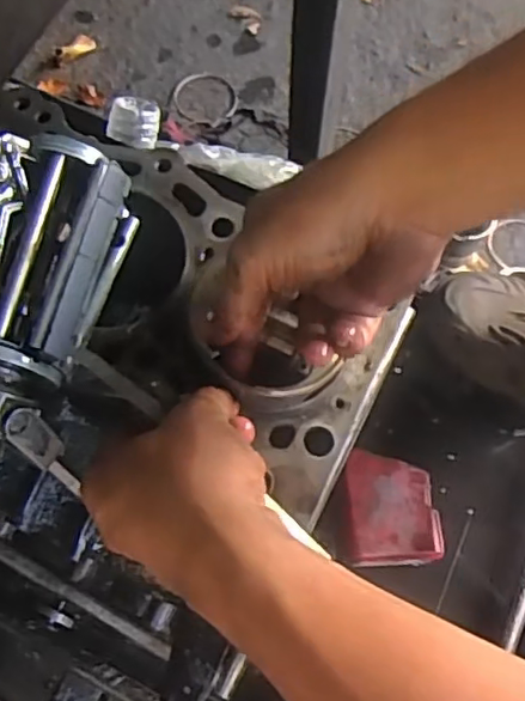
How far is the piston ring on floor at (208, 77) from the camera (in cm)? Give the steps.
Edges: (169, 101), (239, 101)
Physical span ~ 10.9 cm
Apparent span = 239 - 169 = 70 px
Focal length ~ 720 px
Depth = focal length * physical span / apparent span = 720 * 10.9 / 70 = 112.1 cm
